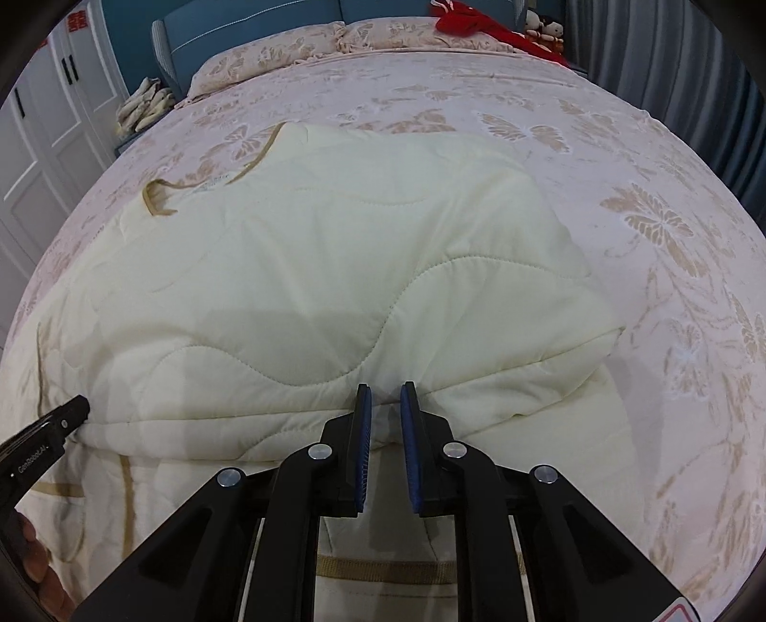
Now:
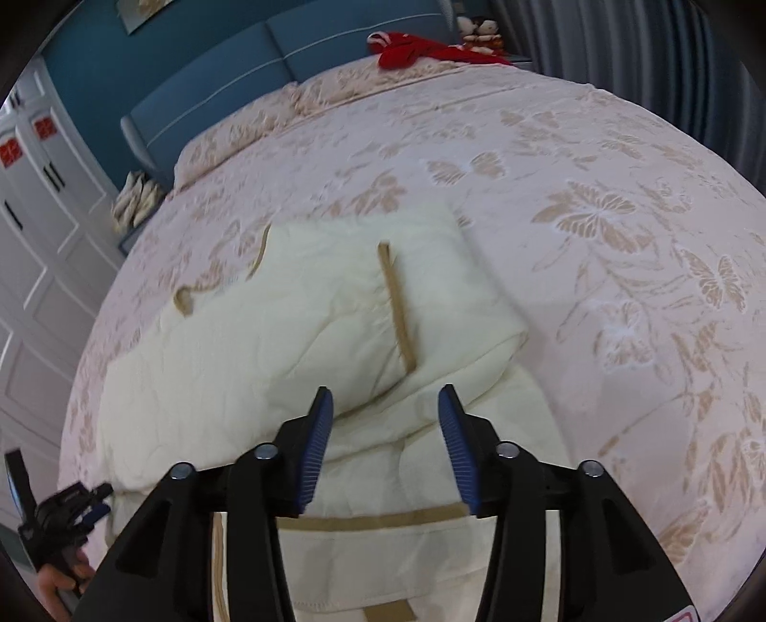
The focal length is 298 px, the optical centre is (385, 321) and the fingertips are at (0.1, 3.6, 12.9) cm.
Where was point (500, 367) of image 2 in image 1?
[590, 366]
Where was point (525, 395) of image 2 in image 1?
[610, 412]
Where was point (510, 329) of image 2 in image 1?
[612, 320]
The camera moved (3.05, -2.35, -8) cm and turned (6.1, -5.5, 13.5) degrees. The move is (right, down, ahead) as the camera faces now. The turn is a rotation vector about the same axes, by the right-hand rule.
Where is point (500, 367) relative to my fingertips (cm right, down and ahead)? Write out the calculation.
Same point in image 1: (590, 366)
Lens distortion: too large to triangulate
Depth by eye ≈ 16.8 cm
Right of the camera ≈ 6.9 cm
Down from the camera ≈ 2.8 cm
Offset = (right, down, depth) - fingertips = (6.9, 2.8, 16.8) - (0.1, 3.6, 12.9) = (6.8, -0.8, 3.9) cm
Would closing now pinch that exact spot? no
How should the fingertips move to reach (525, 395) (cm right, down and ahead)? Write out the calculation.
Same point in image 1: (610, 412)
Lens distortion: too large to triangulate
Depth by eye ≈ 16.4 cm
Right of the camera ≈ 8.6 cm
Down from the camera ≈ 4.6 cm
Offset = (right, down, depth) - fingertips = (8.6, 4.6, 16.4) - (0.1, 3.6, 12.9) = (8.5, 1.0, 3.5) cm
Would closing now pinch that exact spot? no
